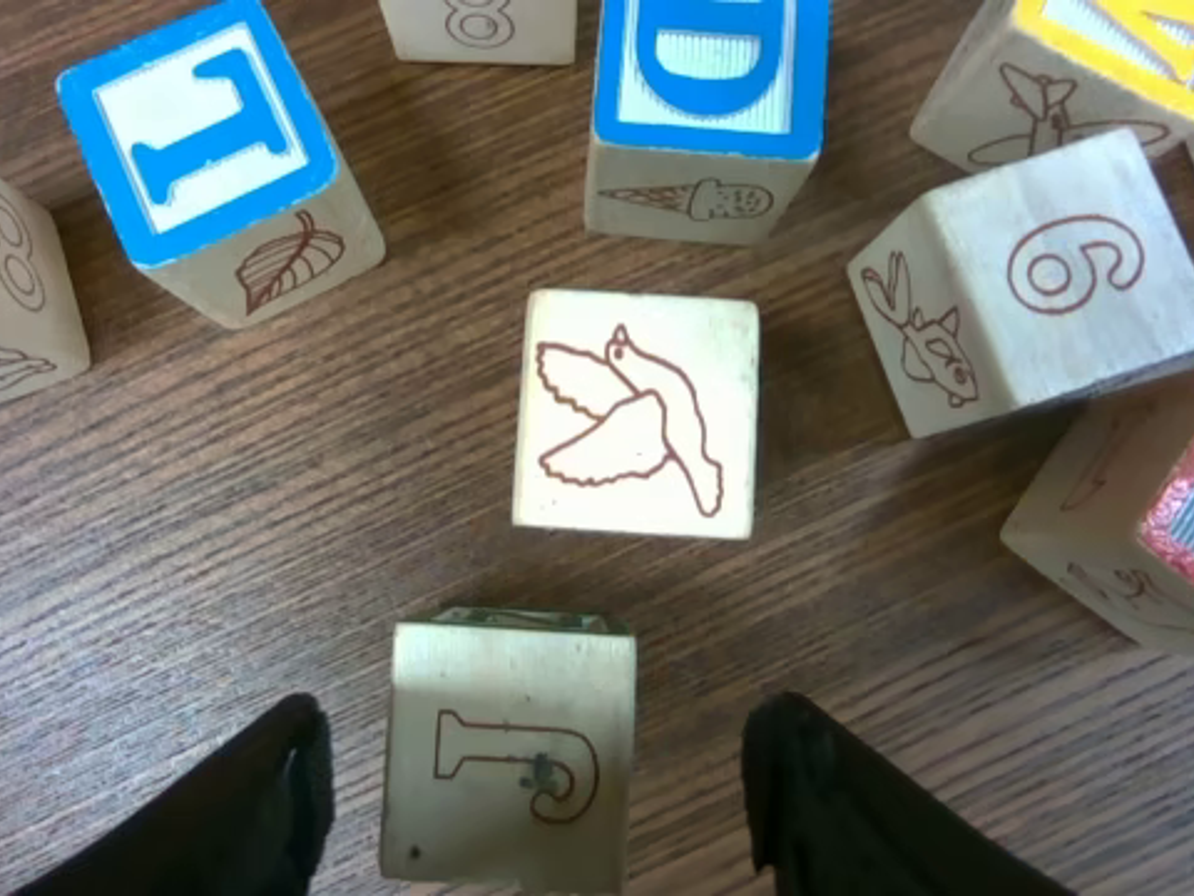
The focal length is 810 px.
Give me the width of the bird cube seen at x=638, y=414, please. Give it in centimeters. Round it.
3cm.
